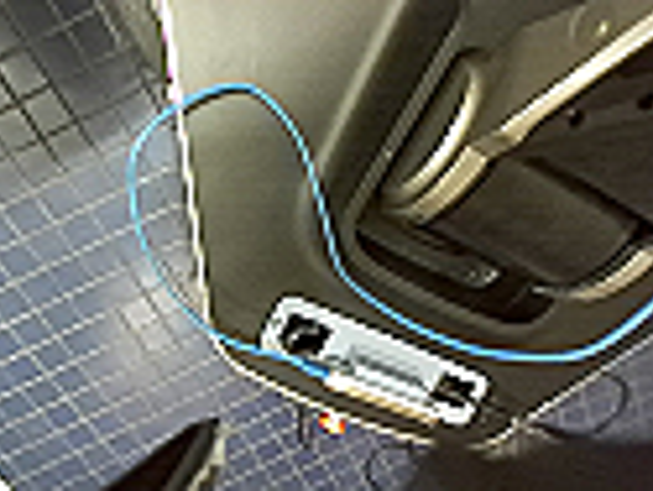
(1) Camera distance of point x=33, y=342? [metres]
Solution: 0.699 m.
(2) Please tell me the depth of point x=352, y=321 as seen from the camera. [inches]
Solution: 15.9 in.
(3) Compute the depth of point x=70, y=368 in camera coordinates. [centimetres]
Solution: 72.7 cm.
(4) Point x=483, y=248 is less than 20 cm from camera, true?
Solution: Nope.
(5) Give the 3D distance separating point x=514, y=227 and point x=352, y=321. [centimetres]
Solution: 15.1 cm.
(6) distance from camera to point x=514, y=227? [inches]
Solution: 12.8 in.
